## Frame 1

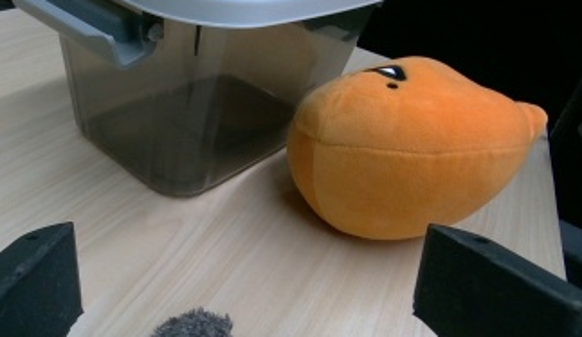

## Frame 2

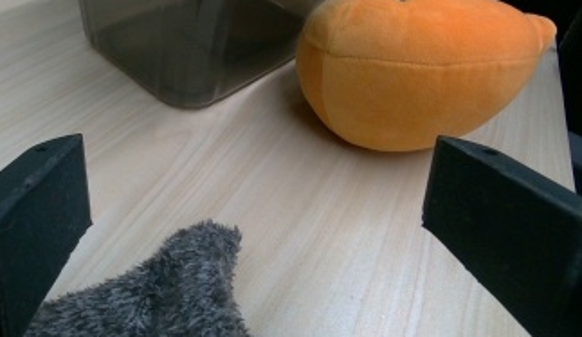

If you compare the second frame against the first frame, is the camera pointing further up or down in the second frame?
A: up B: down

B

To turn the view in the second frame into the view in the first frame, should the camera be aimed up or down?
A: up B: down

A

